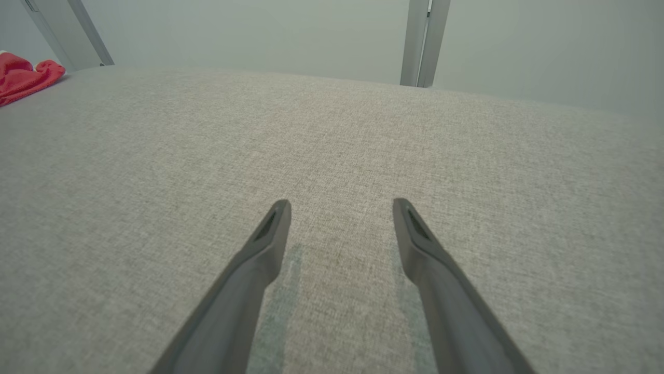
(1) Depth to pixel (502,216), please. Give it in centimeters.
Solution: It's 13.0 centimeters away.
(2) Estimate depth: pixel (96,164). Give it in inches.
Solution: Looks like 7.1 inches.
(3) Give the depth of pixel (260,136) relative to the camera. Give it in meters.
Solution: Pixel (260,136) sits about 0.193 meters away.
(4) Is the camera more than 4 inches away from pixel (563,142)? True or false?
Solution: True
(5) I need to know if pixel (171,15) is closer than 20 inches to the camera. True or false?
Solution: False
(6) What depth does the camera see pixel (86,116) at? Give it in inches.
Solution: About 9.5 inches from the camera.
